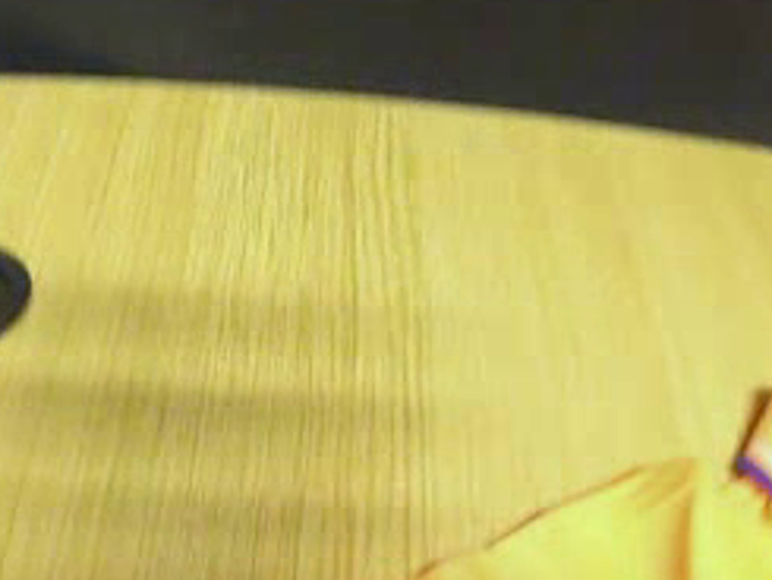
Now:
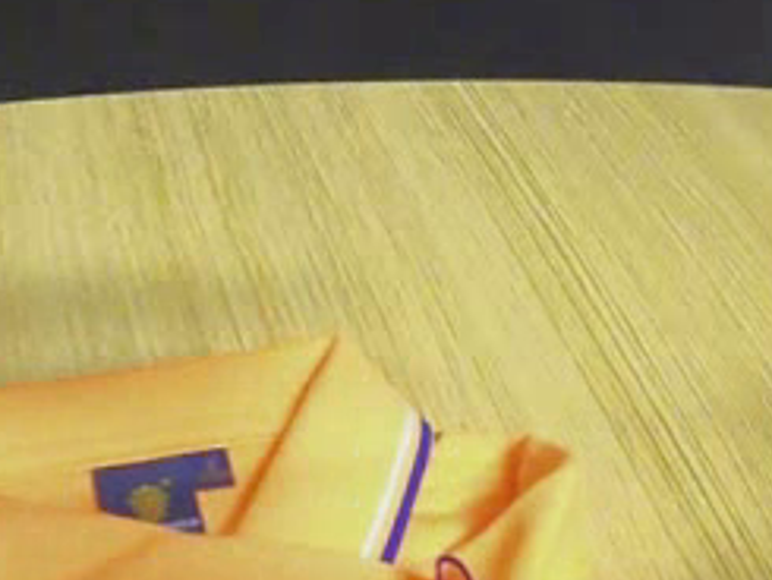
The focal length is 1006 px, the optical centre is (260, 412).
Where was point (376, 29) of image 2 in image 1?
out of view
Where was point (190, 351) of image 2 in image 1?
out of view
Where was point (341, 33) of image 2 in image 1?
out of view
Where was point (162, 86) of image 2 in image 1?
out of view
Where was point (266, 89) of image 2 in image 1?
out of view
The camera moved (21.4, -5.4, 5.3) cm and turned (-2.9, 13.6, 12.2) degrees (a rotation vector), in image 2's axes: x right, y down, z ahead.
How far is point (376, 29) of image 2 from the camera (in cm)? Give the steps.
Same point in image 1: out of view, so can't triangulate
Estimated depth ≈ 39.5 cm
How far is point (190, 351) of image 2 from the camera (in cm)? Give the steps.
Same point in image 1: out of view, so can't triangulate
Estimated depth ≈ 33.2 cm
